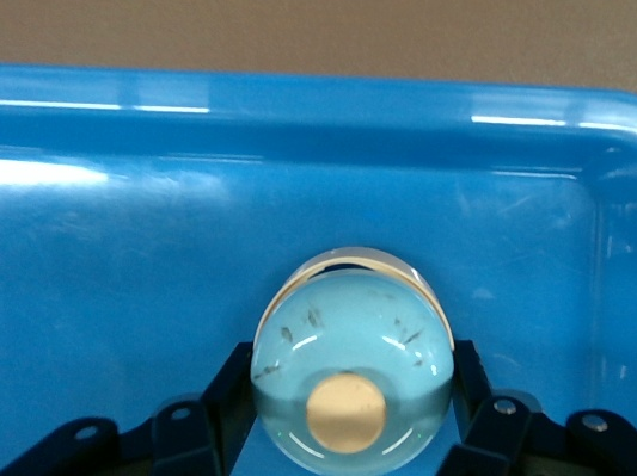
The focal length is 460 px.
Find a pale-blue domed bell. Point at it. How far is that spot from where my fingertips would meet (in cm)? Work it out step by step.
Where the fingertips would meet: at (354, 359), depth ≈ 16.4 cm
Pale-blue domed bell: at (354, 363), depth ≈ 11.7 cm
Forward = object depth - fingertip depth = 11.7 - 16.4 = -4.7 cm
Right of the fingertips ≈ 0.3 cm
Down from the fingertips ≈ -1.6 cm
Distance = sqrt(forward^2 + right^2 + down^2) = sqrt((-4.7)^2 + 0.3^2 + (-1.6)^2) = 5.0 cm
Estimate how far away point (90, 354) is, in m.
0.163
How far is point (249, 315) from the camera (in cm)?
16.2
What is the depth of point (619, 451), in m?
0.094
